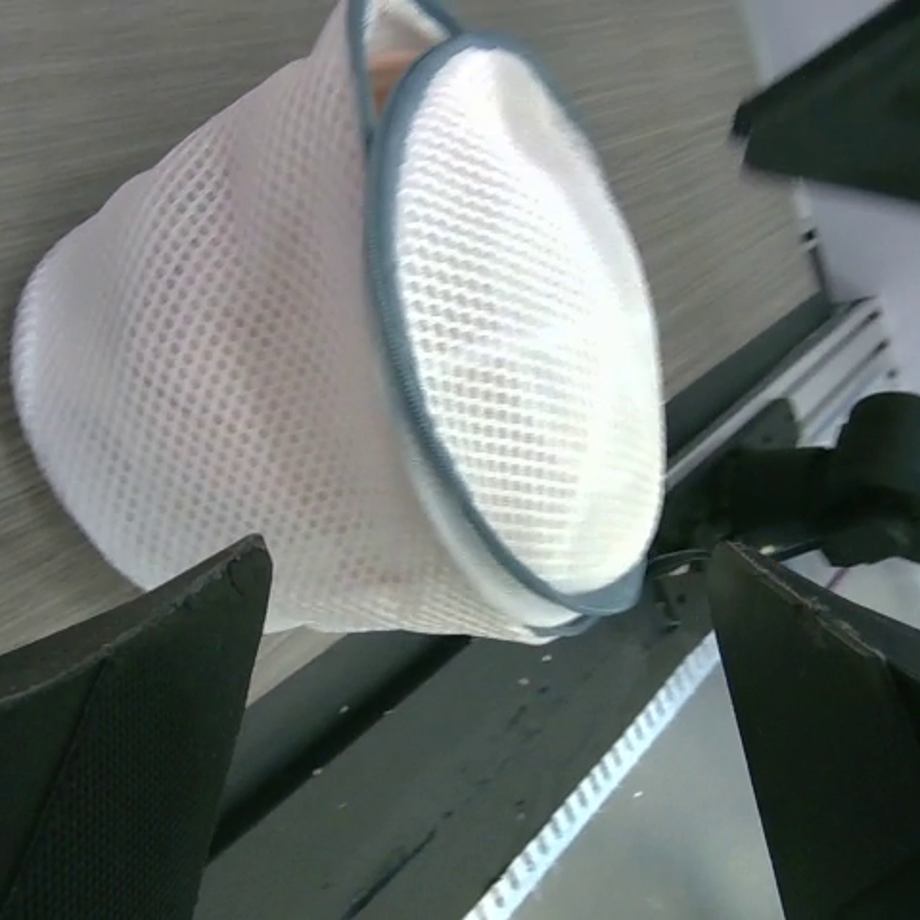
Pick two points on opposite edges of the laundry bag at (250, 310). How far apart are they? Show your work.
Physical size: about 19.7 cm
Opposite edges: (22, 300), (654, 329)
Apparent size = sqrt((654 - 22)^2 + (329 - 300)^2) = 633 px
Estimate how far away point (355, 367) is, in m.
0.170
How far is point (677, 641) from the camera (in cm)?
45.3
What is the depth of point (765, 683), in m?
0.116
